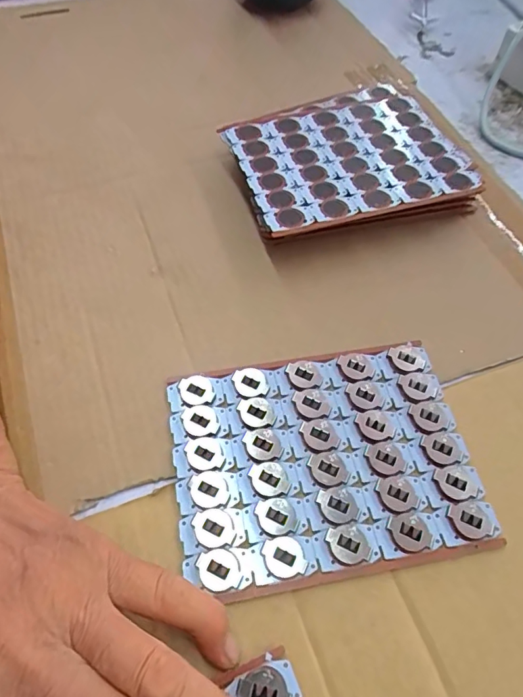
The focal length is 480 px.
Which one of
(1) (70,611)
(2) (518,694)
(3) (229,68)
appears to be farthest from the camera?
(3) (229,68)

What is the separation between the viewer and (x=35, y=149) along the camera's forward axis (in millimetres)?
368

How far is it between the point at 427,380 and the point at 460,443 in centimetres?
3.9

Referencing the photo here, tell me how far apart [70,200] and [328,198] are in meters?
0.184

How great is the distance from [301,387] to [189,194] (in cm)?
17.7

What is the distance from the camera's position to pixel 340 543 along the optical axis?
221mm

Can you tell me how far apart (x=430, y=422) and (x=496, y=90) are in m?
0.359

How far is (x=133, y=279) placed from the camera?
306 mm

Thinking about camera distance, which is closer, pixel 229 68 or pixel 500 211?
pixel 500 211

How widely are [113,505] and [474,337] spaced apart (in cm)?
22.7

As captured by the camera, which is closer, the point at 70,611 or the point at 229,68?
the point at 70,611

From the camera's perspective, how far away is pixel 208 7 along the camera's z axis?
49.8 centimetres

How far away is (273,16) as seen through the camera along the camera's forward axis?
47.7 centimetres

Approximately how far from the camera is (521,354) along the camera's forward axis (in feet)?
0.940

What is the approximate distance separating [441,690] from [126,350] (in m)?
0.222

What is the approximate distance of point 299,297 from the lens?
309 mm

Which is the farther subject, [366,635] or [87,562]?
[366,635]

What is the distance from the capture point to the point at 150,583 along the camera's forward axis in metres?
0.185

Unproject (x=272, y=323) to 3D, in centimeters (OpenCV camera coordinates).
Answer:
(0.7, -1.5, 29.8)

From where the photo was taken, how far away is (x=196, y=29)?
0.487 metres

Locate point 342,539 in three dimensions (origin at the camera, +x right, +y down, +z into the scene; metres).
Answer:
(0.038, 0.089, 0.221)

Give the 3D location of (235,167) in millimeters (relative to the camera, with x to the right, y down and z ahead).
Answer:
(-20, -137, 358)

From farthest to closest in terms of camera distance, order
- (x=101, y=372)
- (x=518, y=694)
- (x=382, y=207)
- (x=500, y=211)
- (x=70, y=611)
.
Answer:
(x=500, y=211), (x=382, y=207), (x=101, y=372), (x=518, y=694), (x=70, y=611)
